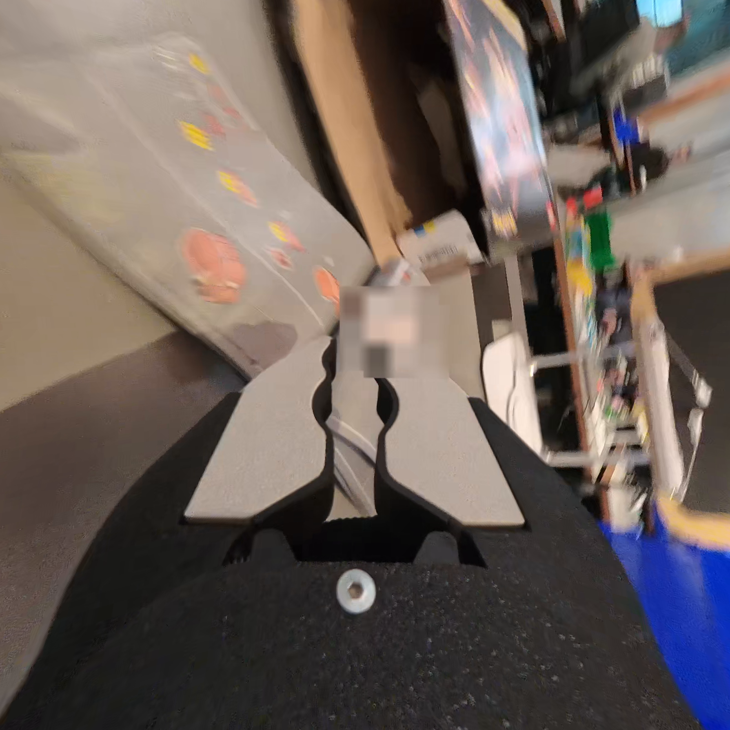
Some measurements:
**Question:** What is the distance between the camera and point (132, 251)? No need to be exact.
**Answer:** By my estimate, point (132, 251) is 0.15 meters from the camera.

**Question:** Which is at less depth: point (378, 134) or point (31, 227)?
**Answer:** From the camera's viewpoint, the closer of point (378, 134) and point (31, 227) is point (31, 227).

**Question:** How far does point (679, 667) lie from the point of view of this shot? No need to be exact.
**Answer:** Relative to the camera, point (679, 667) sits at a depth of 0.18 meters.

